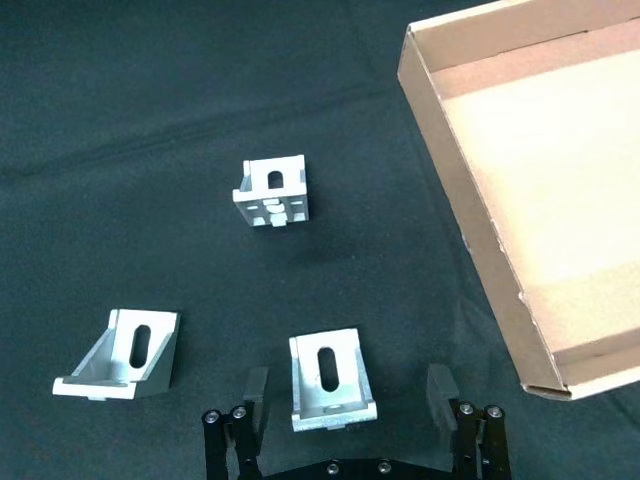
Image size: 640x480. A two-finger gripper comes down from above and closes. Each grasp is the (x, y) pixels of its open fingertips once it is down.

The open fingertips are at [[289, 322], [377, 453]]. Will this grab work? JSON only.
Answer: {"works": true}

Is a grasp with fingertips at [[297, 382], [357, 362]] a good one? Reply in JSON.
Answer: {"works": false, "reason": "too_narrow"}

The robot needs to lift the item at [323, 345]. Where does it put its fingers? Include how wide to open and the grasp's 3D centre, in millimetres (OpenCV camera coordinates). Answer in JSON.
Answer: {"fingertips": [[271, 380], [386, 366]], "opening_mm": 57, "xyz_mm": [5, 65, 192]}

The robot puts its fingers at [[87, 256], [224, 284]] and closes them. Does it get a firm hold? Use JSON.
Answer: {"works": false, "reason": "misses"}

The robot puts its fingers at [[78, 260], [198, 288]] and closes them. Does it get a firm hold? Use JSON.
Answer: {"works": false, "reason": "misses"}

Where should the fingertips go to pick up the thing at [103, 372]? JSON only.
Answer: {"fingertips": [[79, 346], [191, 352]]}

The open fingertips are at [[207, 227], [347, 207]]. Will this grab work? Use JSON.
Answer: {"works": true}

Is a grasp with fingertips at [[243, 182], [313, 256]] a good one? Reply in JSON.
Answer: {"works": false, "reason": "blocked"}

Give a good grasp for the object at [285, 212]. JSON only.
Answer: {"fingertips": [[231, 222], [323, 207]]}

